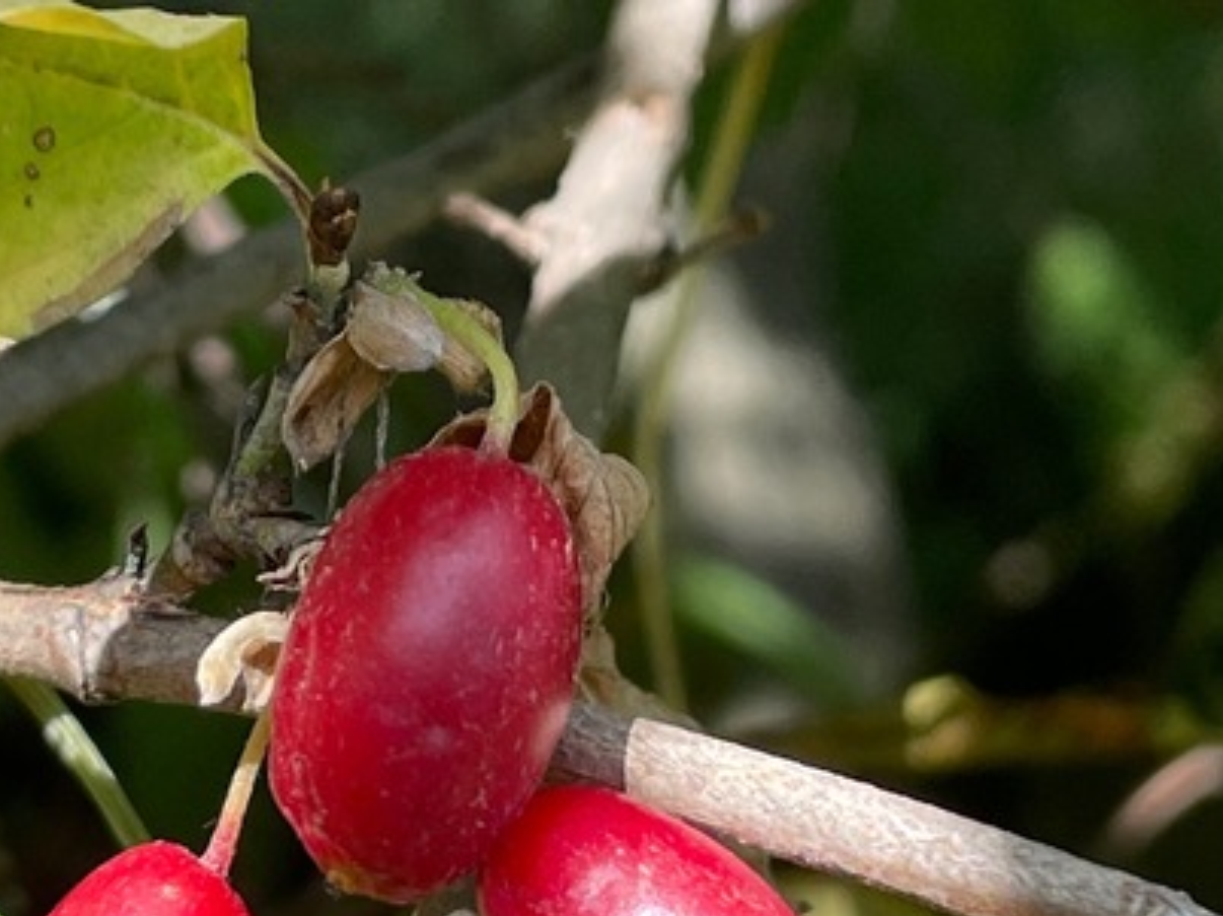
In this photo, does the point at x=1032, y=899 lie less than 8 cm from the point the shot was taken from? Write 1 for yes and 0 for no.
0

How far apart are the point at x=1, y=217 and the brown dried bract @ x=573, y=482 in real space, point to point, in cm? Round it.
4 cm

how far away is the cornelian cherry fruit @ x=427, y=671 from the camera in this shot
[cm] Round it.
14 cm

Measure how far the cornelian cherry fruit @ x=427, y=671 and the point at x=570, y=266 are from each other. [cm] Round it.
7 cm

